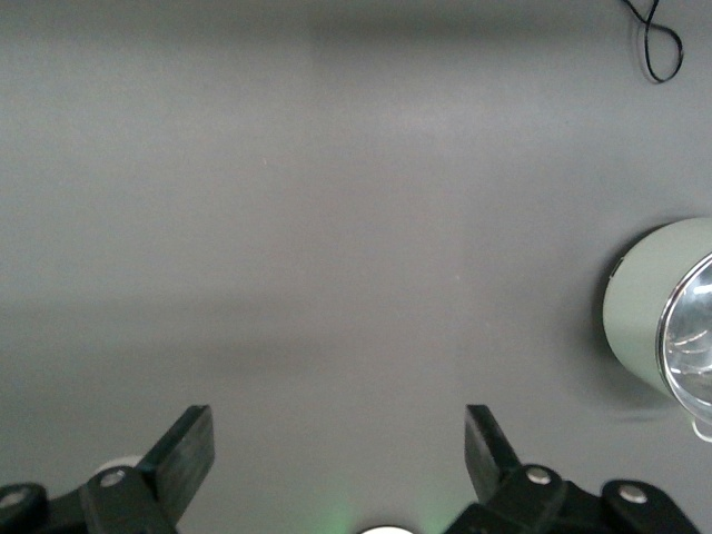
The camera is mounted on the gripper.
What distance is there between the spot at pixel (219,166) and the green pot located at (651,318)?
588 millimeters
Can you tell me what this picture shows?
A robot gripper's two black fingers reach over a plain grey surface, with a pale green pot-like container with a shiny clear end at the right edge and a loop of black cord in the top right corner.
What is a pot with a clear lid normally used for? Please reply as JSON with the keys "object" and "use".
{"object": "pot with a clear lid", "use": "cooking food"}
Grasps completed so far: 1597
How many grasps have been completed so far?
1597 grasps
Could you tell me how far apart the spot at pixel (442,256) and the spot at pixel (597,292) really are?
237 millimeters
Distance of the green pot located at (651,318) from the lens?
534 millimeters
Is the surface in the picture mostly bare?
Yes, most of the surface is empty.
